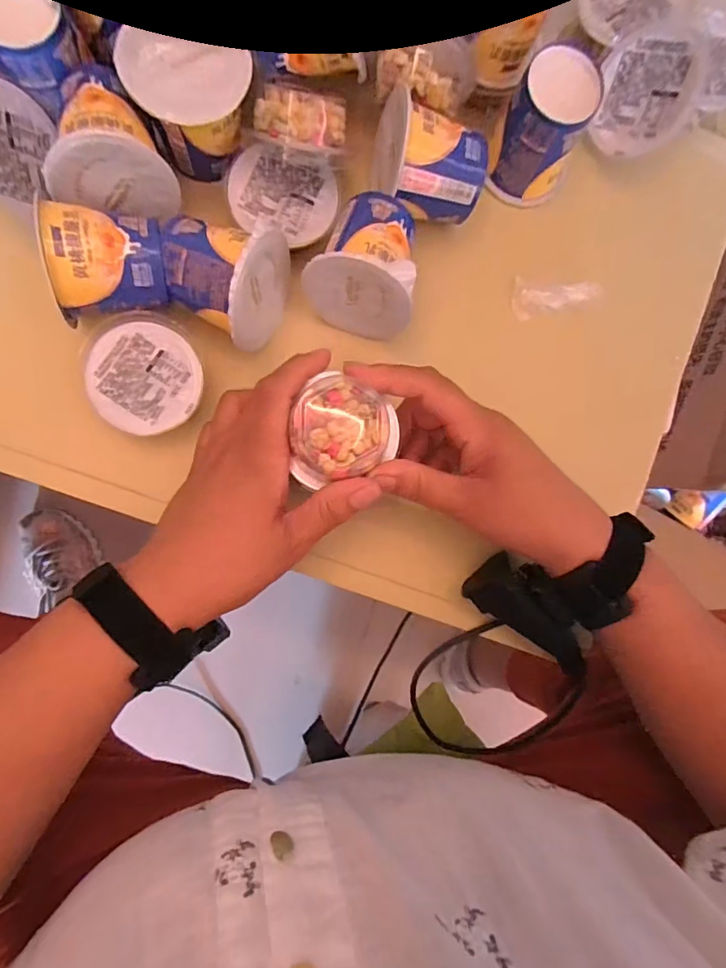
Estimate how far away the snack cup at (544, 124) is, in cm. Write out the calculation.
Endpoints: (582, 51), (504, 201)
Physical span ≈ 11.0 cm
Apparent span = sqrt((582 - 504)^2 + (201 - 51)^2) = 169 px
Focal length ≈ 480 px
Distance from the camera = focal length * physical span / apparent span = 480 * 11.0 / 169 = 31.2 cm
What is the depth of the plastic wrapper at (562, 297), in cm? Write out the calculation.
Endpoints: (512, 291), (602, 296)
Physical span ≈ 6.4 cm
Apparent span = sqrt((602 - 512)^2 + (296 - 291)^2) = 90 px
Distance from the camera = focal length * physical span / apparent span = 480 * 6.4 / 90 = 34.1 cm
